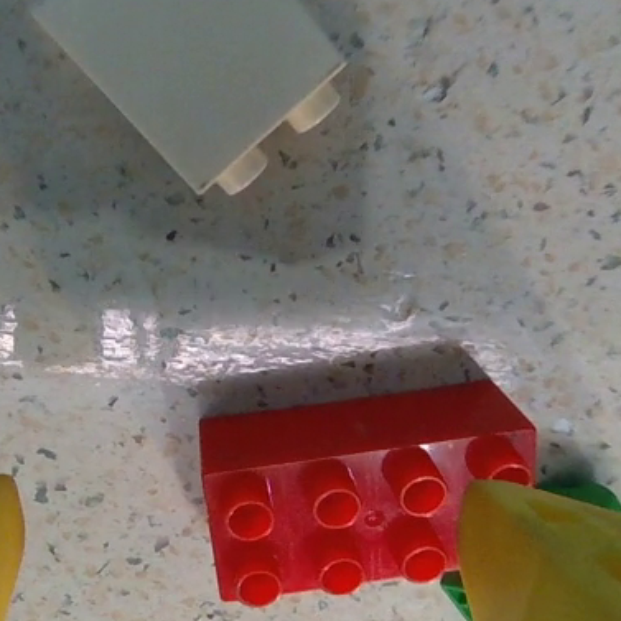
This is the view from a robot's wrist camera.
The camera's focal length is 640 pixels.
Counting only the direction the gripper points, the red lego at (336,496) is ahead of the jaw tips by 20 mm.
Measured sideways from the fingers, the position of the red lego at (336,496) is 18 mm to the right.
